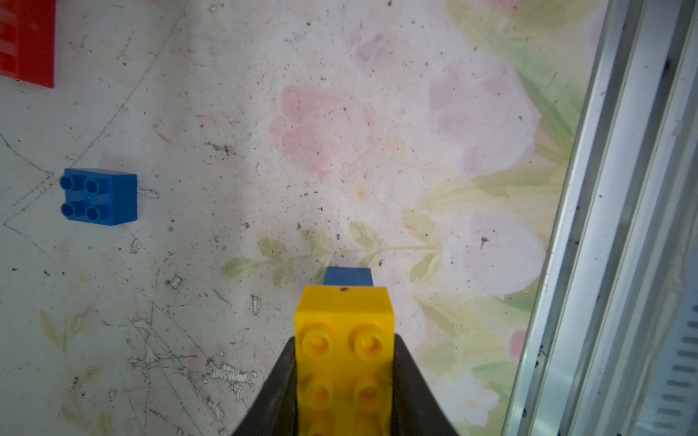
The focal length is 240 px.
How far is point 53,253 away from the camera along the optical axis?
0.185m

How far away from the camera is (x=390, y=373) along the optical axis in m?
0.076

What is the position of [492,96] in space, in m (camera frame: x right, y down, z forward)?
(0.096, -0.070, 0.159)

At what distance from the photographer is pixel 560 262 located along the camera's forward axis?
0.566 feet

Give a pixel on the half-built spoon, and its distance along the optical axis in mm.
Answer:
(344, 340), 76 mm

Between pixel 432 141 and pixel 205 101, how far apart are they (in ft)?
0.509

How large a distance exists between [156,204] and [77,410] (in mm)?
186

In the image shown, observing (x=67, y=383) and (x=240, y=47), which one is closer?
(x=240, y=47)

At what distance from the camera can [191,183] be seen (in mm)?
174

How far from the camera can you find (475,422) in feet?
0.632

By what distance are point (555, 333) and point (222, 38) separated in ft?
0.994

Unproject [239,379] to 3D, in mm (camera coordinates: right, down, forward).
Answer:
(-83, 125, 195)

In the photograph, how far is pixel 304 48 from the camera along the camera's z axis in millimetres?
158

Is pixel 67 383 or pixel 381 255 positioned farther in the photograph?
pixel 67 383

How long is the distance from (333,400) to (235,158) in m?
0.149

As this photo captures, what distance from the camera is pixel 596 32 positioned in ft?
0.497

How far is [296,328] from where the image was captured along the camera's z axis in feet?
0.254

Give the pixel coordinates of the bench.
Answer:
[340,131]
